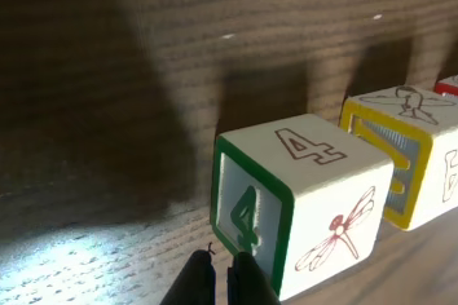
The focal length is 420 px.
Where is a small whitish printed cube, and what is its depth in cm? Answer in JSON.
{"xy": [300, 175], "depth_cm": 8.6}
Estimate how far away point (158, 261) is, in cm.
10.8
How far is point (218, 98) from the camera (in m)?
0.099
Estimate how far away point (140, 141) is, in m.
0.091
